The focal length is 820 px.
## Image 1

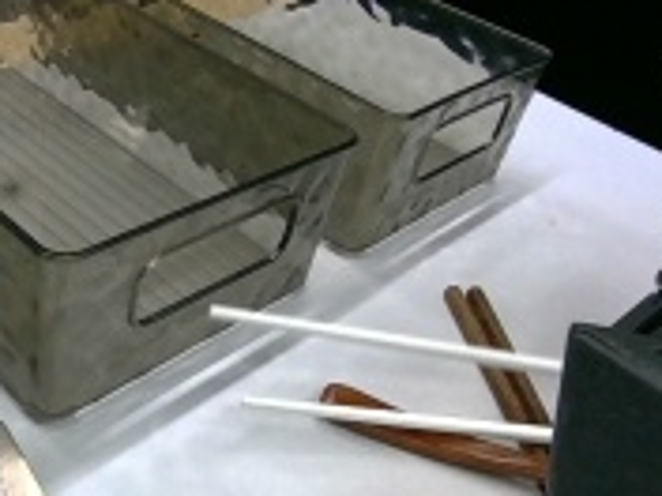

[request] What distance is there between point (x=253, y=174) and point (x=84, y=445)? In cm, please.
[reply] 15.7
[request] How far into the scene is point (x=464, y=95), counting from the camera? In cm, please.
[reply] 39.8
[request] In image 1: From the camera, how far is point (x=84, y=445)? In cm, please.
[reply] 27.0
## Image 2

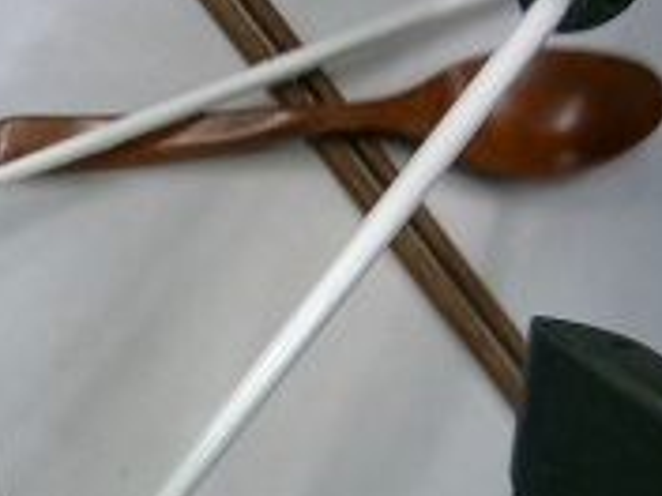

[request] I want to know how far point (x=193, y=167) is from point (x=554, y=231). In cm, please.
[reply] 10.0
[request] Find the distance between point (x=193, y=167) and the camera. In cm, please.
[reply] 22.6
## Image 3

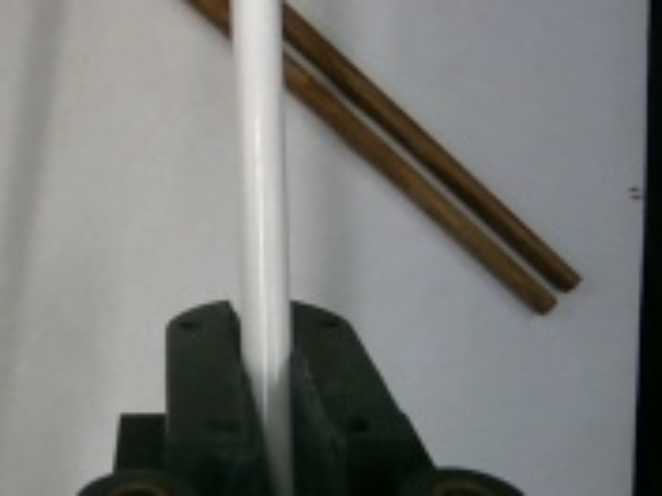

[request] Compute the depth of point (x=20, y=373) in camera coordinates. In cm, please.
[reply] 15.7
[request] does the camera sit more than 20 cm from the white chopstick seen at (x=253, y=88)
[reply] no
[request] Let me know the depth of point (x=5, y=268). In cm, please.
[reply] 16.1
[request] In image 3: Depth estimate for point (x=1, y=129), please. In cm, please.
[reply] 16.8
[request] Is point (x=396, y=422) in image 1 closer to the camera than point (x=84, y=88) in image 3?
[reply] no
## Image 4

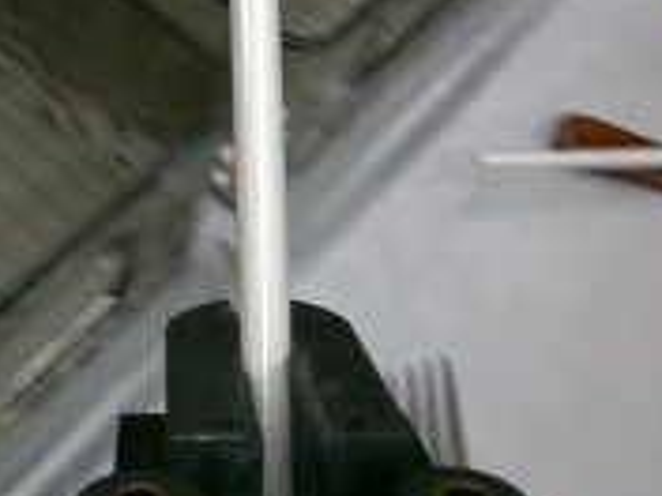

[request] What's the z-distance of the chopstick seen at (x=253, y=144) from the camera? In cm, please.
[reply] 9.5
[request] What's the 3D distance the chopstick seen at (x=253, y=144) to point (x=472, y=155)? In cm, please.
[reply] 18.8
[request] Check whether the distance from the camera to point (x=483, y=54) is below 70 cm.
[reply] yes
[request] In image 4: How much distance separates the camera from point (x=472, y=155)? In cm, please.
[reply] 27.5
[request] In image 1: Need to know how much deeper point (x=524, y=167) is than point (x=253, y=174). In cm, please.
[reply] 15.4
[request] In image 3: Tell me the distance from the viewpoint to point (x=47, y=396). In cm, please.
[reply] 15.7
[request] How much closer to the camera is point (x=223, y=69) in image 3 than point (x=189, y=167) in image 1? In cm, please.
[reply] 22.7
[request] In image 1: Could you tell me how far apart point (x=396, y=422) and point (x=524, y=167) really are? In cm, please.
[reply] 27.0
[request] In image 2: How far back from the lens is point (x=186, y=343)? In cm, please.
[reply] 20.4
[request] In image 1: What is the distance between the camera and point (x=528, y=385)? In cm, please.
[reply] 35.4
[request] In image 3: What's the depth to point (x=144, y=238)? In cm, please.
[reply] 16.8
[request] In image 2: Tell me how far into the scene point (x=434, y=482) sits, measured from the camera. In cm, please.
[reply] 20.0
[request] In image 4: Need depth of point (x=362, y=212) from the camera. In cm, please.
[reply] 25.5
